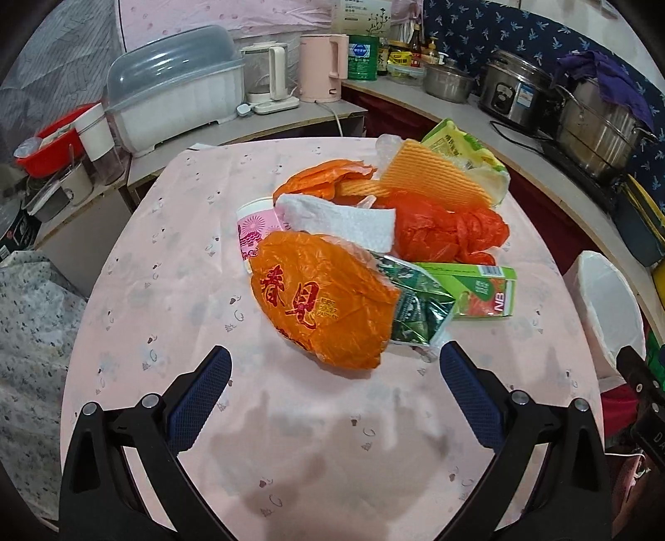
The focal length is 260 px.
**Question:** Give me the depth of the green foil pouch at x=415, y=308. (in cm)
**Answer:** 19.0 centimetres.

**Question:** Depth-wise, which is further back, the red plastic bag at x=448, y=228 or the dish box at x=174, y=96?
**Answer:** The dish box.

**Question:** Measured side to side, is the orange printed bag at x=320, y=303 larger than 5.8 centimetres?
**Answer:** Yes.

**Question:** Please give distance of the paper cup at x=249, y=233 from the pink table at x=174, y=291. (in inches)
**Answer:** 4.3 inches.

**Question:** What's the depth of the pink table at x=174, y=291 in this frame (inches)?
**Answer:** 9.7 inches.

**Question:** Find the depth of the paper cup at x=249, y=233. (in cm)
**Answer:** 25.8 centimetres.

